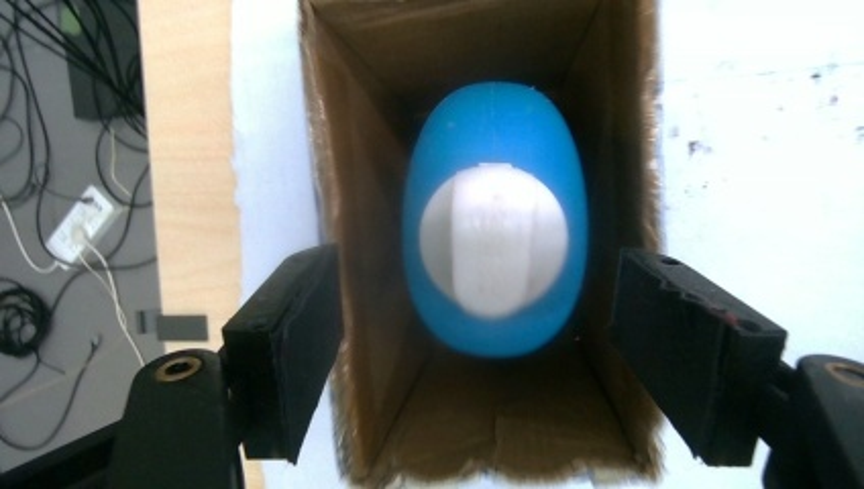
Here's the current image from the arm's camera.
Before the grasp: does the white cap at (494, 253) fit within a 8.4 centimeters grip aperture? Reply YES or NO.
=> YES.
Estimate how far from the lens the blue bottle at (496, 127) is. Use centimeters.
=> 12.2 centimeters or so.
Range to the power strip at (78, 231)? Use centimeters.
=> It's 113.7 centimeters away.
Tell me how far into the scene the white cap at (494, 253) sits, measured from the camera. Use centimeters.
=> About 10.0 centimeters from the camera.
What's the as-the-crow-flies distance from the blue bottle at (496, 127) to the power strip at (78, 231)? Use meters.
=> My estimate is 1.380 meters.
